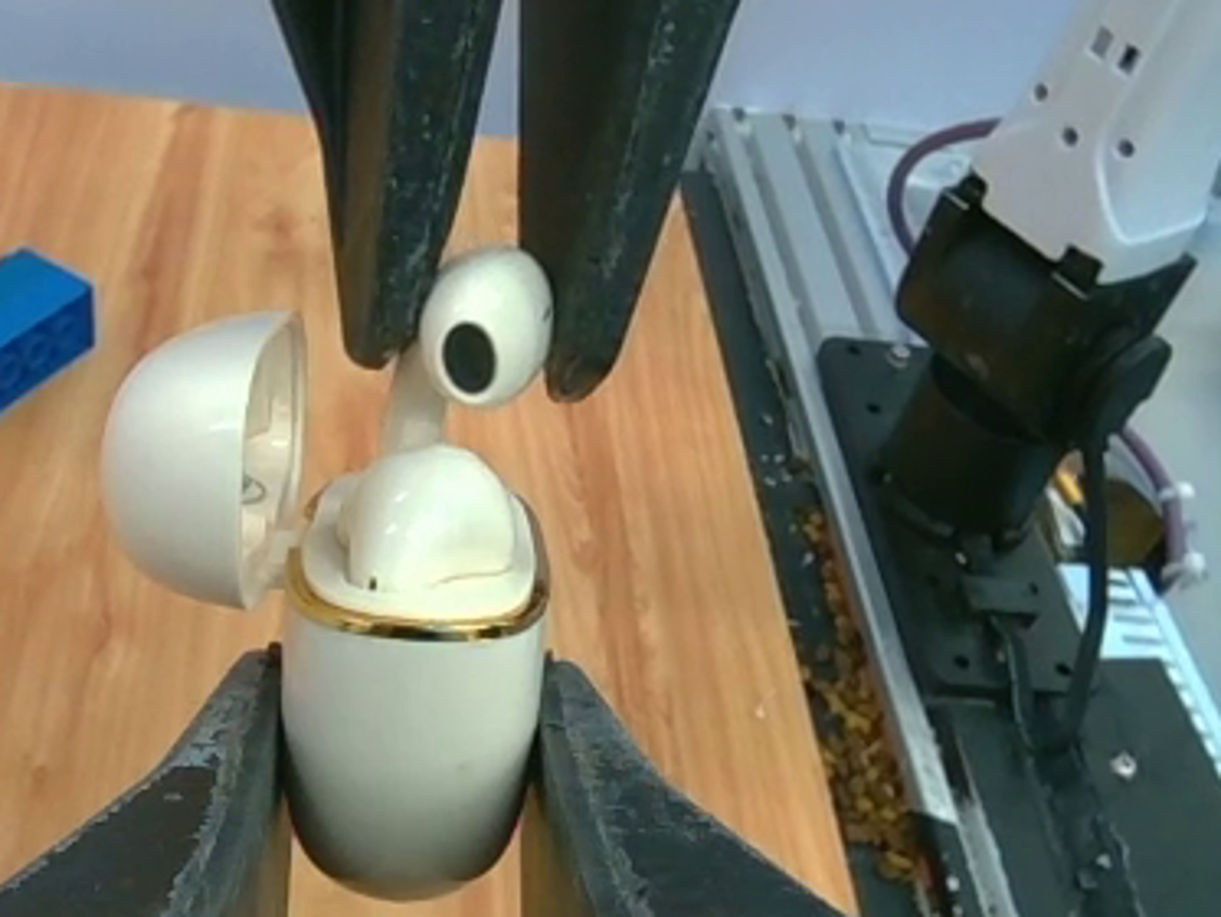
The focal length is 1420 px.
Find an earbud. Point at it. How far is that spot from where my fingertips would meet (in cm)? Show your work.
Where the fingertips would meet: at (414, 679), depth: about 14.9 cm
Earbud: at (492, 306), depth: about 13.6 cm
Ahead = object depth - fingertip depth = 13.6 - 14.9 = -1.3 cm
Right of the fingertips: about 0.8 cm
Down from the fingertips: about -3.7 cm
Distance = sqrt(ahead^2 + right^2 + down^2) = sqrt((-1.3)^2 + 0.8^2 + (-3.7)^2) = 4.0 cm
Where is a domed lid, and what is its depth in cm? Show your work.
Pixel: (204, 427)
Edge pixels: (194, 598), (208, 327)
Apparent span = sqrt((208 - 194)^2 + (598 - 327)^2) = 271 px
True span: about 2.3 cm
Distance = focal length * true span / apparent span = 1420 * 2.3 / 271 = 12.1 cm
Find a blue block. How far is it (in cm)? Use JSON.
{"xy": [1, 329], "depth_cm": 54.1}
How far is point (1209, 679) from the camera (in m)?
0.543
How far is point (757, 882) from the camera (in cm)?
9.0
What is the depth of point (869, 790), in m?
0.501
